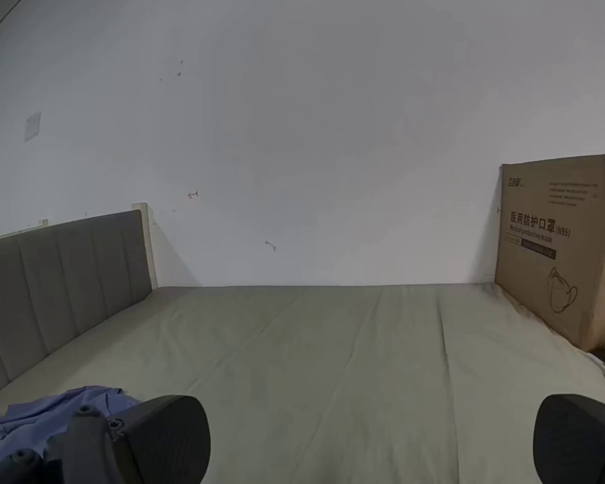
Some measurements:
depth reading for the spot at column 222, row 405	18.8 in
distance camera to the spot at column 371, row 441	14.3 in
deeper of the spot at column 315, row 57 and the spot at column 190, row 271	the spot at column 190, row 271
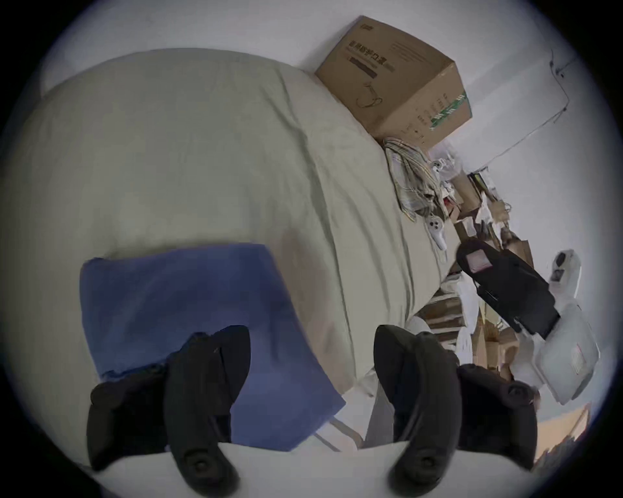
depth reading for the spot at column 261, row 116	12.3 in
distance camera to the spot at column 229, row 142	9.6 in
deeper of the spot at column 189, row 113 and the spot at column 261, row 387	the spot at column 189, row 113
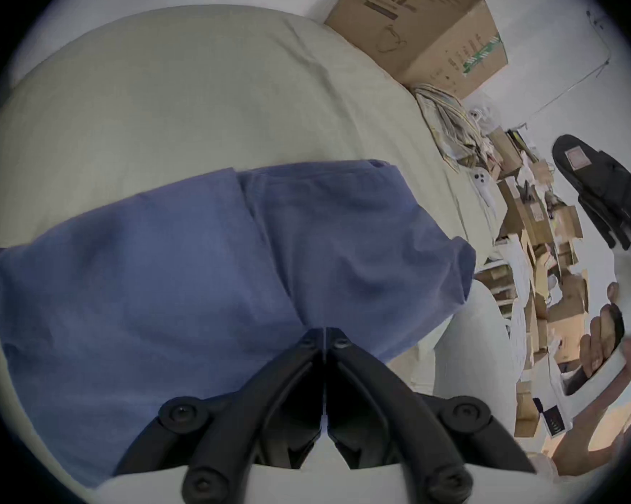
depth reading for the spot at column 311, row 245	6.2 in
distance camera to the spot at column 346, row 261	6.3 in
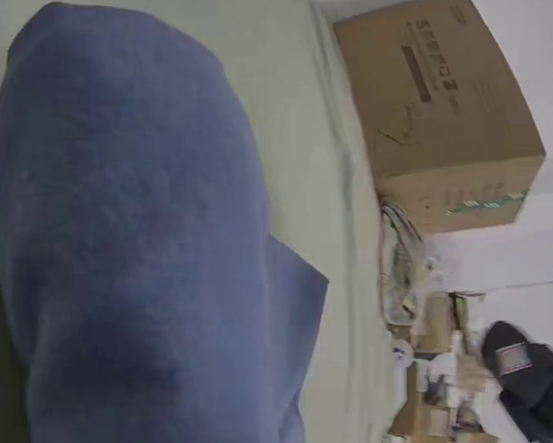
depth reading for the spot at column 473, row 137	34.7 in
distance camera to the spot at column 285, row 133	12.7 in
